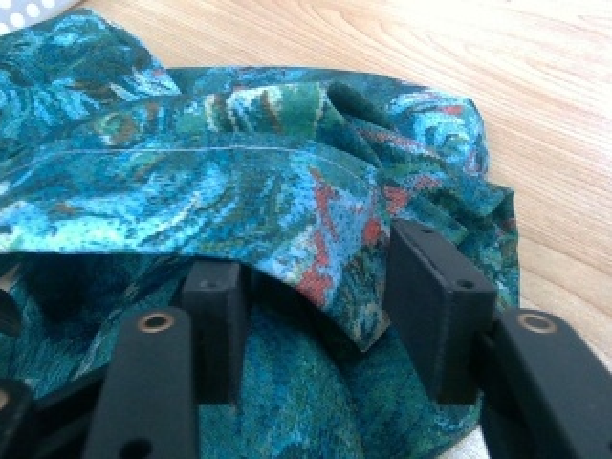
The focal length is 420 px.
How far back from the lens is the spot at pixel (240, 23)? 280 mm.
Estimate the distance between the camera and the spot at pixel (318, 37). 258 mm.
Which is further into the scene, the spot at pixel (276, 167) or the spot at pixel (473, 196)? The spot at pixel (473, 196).
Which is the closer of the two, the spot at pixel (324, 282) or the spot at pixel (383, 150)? The spot at pixel (324, 282).
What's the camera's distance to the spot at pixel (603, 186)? 171 mm.
